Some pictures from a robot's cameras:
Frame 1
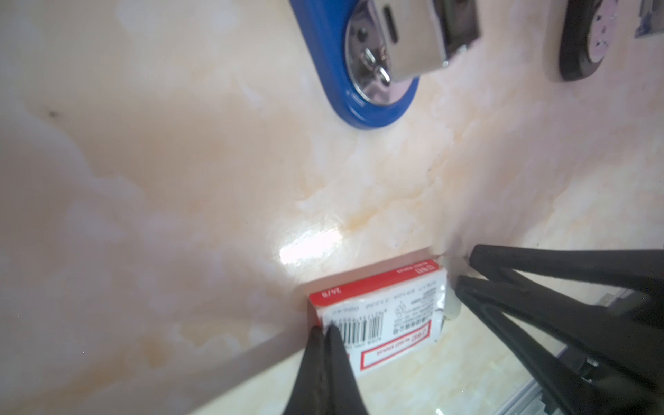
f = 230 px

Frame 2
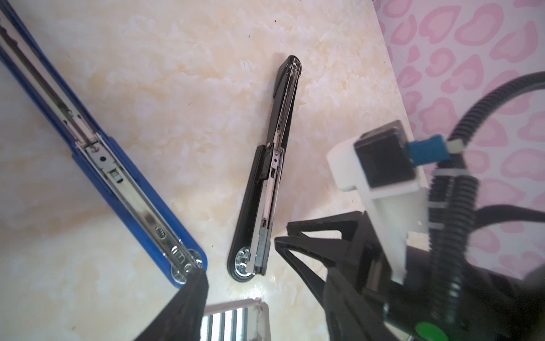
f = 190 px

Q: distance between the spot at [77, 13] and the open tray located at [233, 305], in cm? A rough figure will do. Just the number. 31
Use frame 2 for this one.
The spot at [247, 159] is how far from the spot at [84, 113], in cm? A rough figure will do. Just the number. 15
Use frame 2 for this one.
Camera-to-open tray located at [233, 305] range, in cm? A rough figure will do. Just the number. 21
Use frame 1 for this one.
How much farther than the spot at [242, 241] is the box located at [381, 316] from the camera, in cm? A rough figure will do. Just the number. 2
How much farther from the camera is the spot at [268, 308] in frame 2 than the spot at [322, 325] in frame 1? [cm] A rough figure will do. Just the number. 13
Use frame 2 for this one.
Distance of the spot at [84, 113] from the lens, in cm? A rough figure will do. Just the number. 15
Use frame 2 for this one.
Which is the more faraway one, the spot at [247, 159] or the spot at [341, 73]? spot at [341, 73]
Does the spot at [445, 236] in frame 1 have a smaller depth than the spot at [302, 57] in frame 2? yes
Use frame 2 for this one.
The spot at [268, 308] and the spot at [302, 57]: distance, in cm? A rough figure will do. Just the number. 36
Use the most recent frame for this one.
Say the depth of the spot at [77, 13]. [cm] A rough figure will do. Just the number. 18
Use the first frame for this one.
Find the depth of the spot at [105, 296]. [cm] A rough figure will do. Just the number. 6
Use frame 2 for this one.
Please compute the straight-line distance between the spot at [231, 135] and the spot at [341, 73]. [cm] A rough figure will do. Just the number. 28
